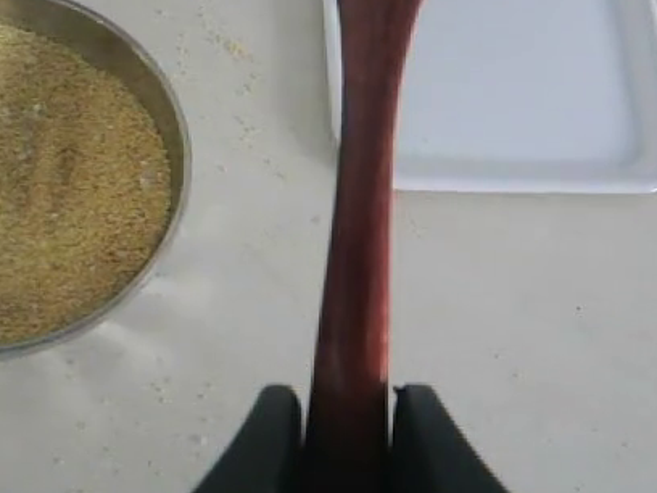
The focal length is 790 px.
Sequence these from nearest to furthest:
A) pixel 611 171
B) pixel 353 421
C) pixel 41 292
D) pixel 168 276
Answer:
pixel 353 421, pixel 41 292, pixel 168 276, pixel 611 171

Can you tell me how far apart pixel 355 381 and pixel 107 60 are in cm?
25.1

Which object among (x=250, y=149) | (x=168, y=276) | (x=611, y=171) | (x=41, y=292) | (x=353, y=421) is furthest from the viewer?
(x=611, y=171)

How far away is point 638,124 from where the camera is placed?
436 millimetres

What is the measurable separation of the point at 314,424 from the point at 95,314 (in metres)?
0.186

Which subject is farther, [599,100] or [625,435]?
[599,100]

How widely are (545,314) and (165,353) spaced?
0.183 metres

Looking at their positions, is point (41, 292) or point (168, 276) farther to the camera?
point (168, 276)

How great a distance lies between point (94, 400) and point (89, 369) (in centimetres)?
1.3

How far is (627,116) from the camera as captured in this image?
1.433ft

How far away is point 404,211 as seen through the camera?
0.388m

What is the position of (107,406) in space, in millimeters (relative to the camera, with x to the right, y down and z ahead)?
(-90, 65, 329)

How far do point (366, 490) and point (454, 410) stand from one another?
0.271 m

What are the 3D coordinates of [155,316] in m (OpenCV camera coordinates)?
(-0.074, 0.030, 0.345)

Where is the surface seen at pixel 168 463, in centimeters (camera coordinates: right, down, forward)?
(-6.5, 8.8, 32.9)

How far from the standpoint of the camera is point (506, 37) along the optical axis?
0.433 meters

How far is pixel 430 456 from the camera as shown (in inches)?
3.68

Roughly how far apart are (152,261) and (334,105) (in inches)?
5.63

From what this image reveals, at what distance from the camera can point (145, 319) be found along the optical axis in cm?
34.3

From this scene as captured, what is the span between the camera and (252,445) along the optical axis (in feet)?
0.316

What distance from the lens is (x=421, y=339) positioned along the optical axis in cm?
37.0

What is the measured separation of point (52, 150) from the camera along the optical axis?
32.6 cm

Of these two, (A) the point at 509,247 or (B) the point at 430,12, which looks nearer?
(A) the point at 509,247
